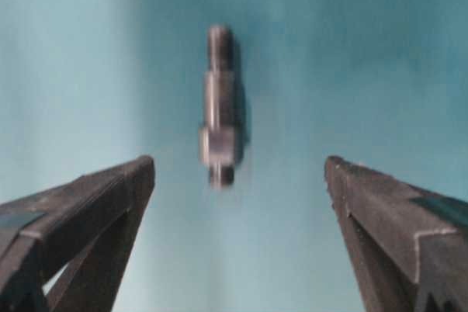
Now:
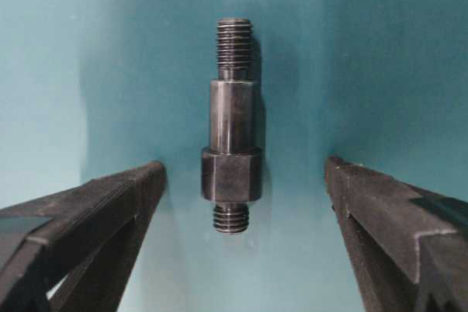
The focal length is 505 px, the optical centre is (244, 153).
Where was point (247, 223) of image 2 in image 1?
[233, 181]
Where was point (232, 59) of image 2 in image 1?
[218, 56]
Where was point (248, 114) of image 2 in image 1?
[232, 97]
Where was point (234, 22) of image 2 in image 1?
[219, 30]
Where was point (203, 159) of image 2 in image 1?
[199, 131]
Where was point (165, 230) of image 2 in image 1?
[171, 188]
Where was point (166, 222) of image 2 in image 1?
[171, 182]
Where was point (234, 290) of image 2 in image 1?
[225, 235]
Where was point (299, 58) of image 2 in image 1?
[269, 54]
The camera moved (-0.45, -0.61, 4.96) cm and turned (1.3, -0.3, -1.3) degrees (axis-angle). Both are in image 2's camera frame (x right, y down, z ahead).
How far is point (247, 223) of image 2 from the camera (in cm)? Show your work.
In image 1: (233, 181)
Lens distortion: small
Without the rotation = (233, 181) rotated by (-1.3, 0.3, 1.3) degrees = (235, 192)
Shift in y = 192 − 223 = -31 px
Pixels from centre = 192 − 153 = 39 px
Depth = (focal length × move down − pixels from centre × move ahead) / shift = (505 × (-0.61) − 39 × 4.96) / (-31) = (-308.05 − 193.44) / (-31) = -501.49 / (-31) = 16.2 cm
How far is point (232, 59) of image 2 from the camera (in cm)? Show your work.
In image 1: (218, 56)
Lens distortion: small
Without the rotation = (218, 56) rotated by (-1.3, 0.3, 1.3) degrees = (223, 67)
Shift in x = 223 − 232 = -9 px, too small to triangulate
Depth ≈ 14.3 cm
